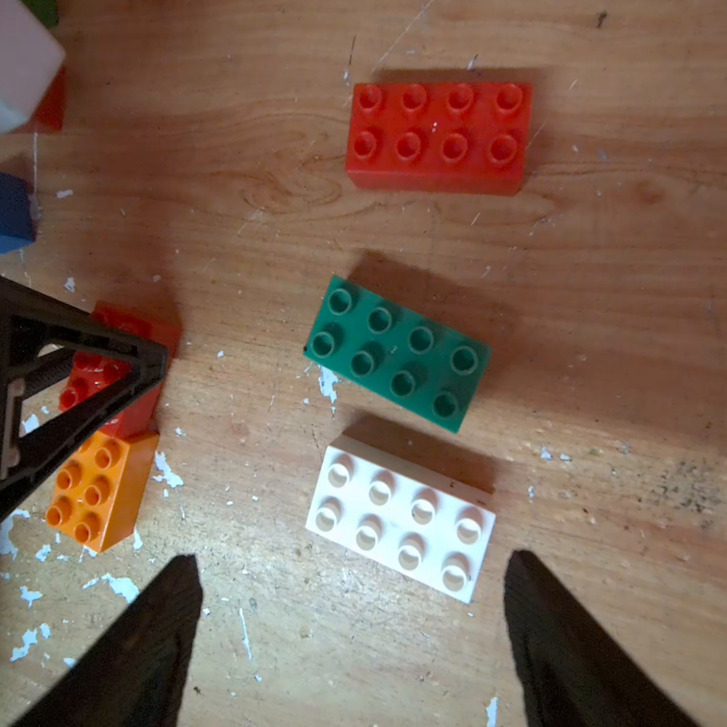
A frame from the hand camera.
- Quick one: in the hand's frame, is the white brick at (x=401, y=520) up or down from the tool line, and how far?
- down: 3.9 centimetres
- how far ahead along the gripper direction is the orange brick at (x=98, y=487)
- 7.9 centimetres
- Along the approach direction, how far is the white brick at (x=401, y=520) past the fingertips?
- 5.0 centimetres
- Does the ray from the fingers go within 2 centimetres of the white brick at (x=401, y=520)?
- no
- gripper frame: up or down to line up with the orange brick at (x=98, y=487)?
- down
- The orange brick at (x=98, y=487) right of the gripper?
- no
